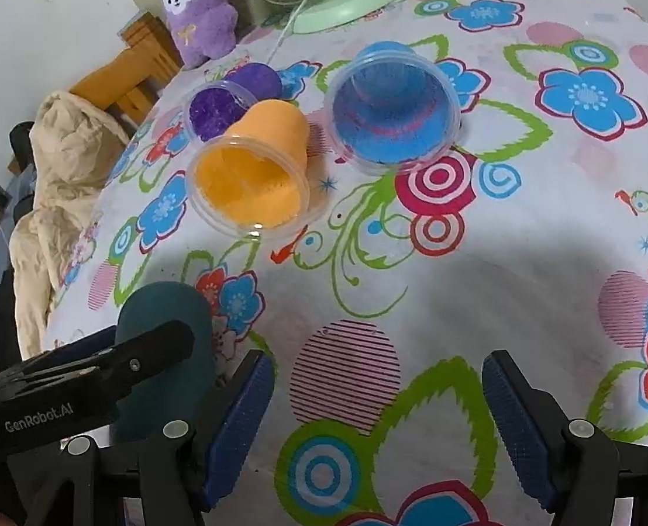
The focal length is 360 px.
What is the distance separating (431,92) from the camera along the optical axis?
0.212 m

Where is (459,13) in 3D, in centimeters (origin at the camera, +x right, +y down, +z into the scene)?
(13.3, -26.8, 29.5)

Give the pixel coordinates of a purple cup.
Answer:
(228, 102)

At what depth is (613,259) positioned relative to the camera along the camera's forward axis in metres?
0.131

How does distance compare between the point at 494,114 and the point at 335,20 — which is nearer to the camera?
the point at 494,114

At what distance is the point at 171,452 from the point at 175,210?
285 millimetres

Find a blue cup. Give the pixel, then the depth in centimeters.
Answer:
(392, 102), 24.1 centimeters

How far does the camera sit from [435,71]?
16.7 cm

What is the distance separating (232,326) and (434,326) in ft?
0.406

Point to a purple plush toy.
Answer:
(199, 9)

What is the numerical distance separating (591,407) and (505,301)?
0.065 meters

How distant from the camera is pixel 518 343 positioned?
0.139 meters

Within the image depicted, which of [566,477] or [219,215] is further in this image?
[219,215]

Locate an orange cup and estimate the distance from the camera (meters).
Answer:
[258,166], 0.262 meters

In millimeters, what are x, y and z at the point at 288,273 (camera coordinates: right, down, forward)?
(-22, 6, 218)

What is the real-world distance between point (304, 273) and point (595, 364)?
6.36 inches

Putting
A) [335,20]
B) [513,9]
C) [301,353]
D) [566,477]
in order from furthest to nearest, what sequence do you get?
[335,20] > [513,9] > [301,353] > [566,477]

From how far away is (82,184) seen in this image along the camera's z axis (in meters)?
0.694

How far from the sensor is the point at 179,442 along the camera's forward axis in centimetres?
7.3

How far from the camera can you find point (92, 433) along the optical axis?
23.8 cm

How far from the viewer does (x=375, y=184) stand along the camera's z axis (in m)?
0.220
